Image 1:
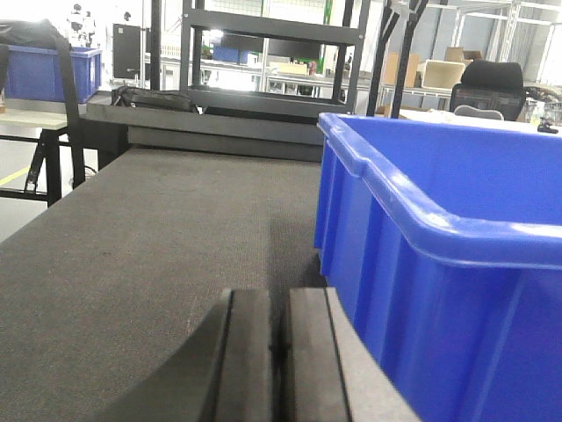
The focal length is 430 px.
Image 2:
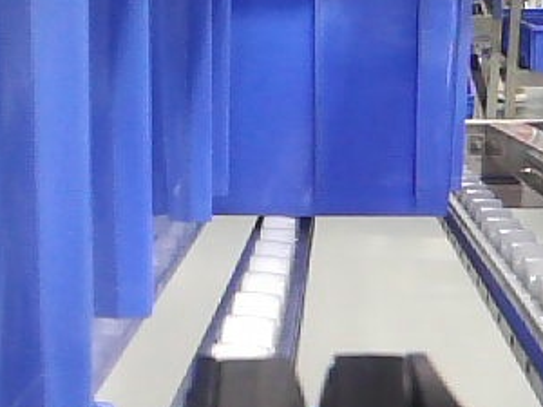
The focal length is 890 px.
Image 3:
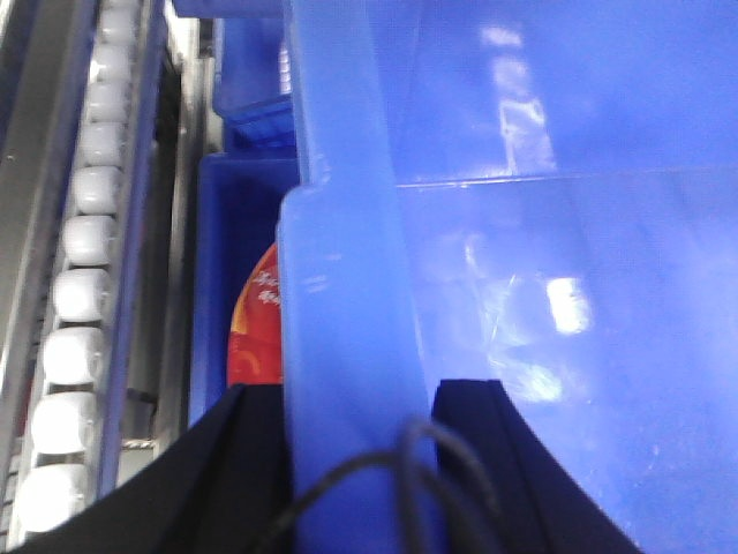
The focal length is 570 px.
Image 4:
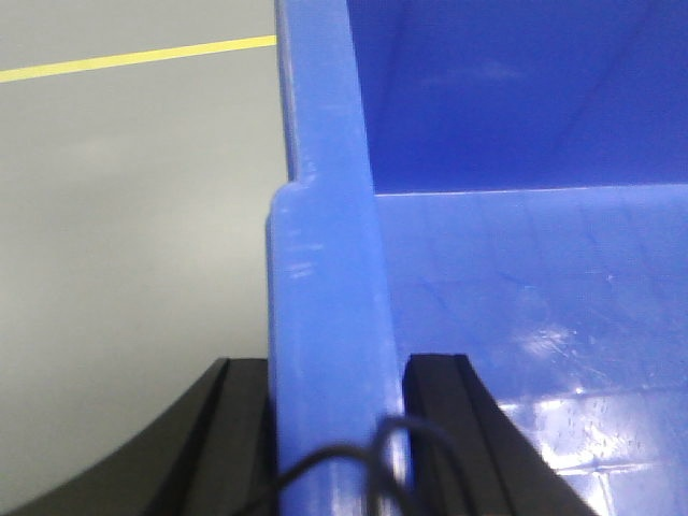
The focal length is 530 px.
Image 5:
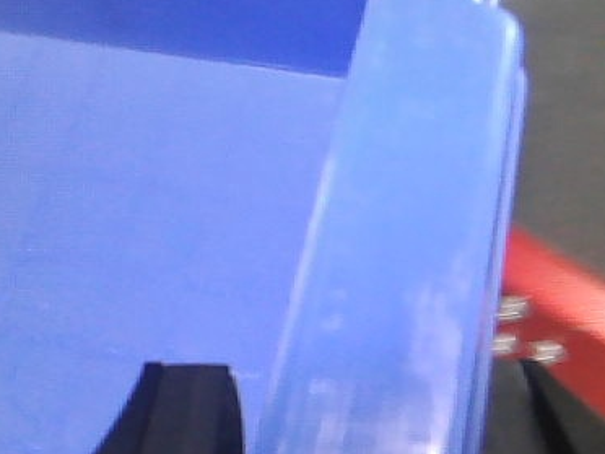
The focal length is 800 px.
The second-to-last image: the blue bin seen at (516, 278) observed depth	30.2 centimetres
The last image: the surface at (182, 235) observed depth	28.0 centimetres
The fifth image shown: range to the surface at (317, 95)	31.1 centimetres
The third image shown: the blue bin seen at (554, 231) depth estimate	30.4 centimetres
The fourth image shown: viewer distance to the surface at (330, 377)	8.5 centimetres
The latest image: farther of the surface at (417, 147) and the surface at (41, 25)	the surface at (41, 25)
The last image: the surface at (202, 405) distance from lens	9.8 centimetres
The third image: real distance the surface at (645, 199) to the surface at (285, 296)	27.3 centimetres
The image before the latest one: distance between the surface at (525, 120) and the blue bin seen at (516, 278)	9.0 centimetres
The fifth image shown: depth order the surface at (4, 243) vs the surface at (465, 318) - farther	the surface at (4, 243)
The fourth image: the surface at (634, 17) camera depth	22.1 centimetres
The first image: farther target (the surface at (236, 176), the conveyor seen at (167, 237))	the surface at (236, 176)
